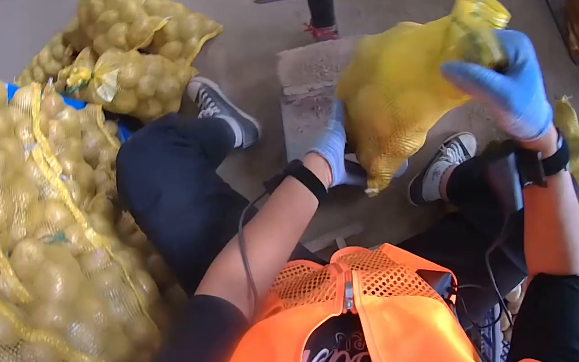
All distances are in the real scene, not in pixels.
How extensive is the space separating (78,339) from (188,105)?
700 millimetres

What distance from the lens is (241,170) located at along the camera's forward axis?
0.896m

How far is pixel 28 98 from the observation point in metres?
0.443

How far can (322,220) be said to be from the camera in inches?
33.78

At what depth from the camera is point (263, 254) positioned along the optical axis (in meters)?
0.397

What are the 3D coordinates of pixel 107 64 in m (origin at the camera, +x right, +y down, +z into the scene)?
(-0.453, -0.300, 0.665)

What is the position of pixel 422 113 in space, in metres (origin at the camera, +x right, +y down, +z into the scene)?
(0.175, -0.087, 0.381)

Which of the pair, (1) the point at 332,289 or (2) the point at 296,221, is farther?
(2) the point at 296,221

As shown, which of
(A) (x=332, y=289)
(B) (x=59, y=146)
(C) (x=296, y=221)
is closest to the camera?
(A) (x=332, y=289)

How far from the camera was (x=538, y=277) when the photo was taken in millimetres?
269

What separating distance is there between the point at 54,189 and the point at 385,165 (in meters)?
0.558

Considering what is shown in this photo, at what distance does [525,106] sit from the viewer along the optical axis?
189mm

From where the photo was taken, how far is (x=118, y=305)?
16.88 inches

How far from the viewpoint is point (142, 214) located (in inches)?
17.23

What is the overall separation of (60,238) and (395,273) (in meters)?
0.488

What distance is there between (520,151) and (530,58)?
84mm

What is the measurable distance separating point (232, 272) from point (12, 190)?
35.7 centimetres

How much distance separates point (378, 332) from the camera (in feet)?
0.783

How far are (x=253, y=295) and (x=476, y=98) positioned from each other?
33.8 centimetres

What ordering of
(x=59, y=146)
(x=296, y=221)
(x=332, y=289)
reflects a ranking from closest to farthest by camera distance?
1. (x=332, y=289)
2. (x=296, y=221)
3. (x=59, y=146)

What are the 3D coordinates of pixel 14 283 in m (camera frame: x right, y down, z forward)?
(-0.354, 0.133, 0.279)
